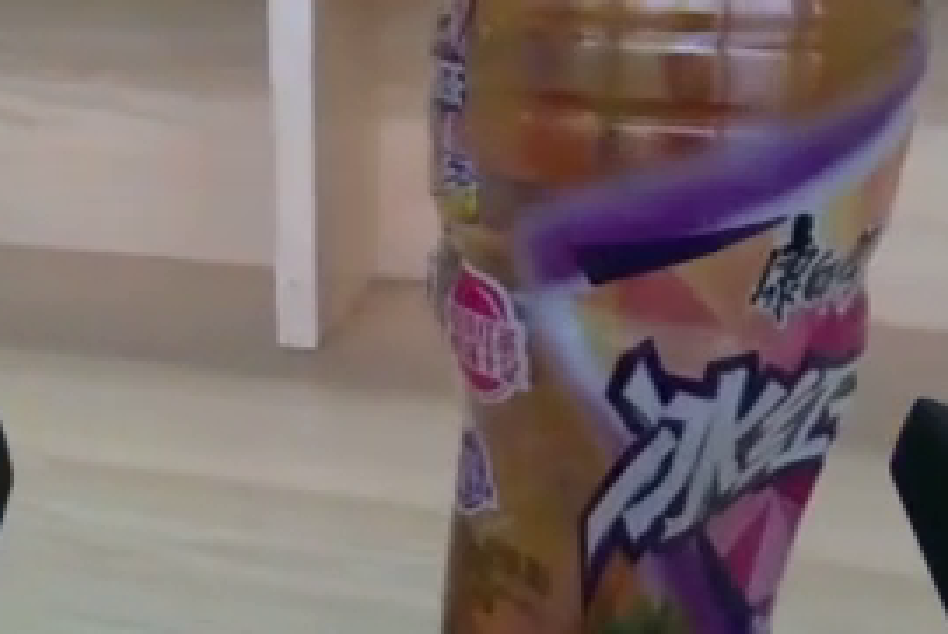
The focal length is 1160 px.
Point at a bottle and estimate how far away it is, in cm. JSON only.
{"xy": [697, 40], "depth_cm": 11.8}
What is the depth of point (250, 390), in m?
0.470
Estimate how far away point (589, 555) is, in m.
0.154
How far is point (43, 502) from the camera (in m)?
0.392
